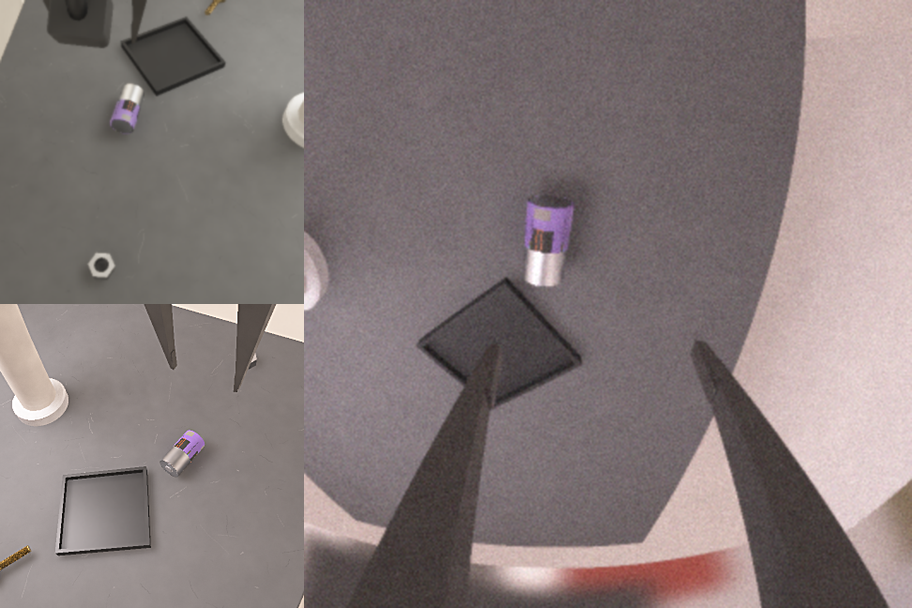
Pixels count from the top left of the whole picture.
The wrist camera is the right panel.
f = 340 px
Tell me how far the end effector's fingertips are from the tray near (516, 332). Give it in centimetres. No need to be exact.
20

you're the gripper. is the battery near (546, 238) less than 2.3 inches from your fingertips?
No.

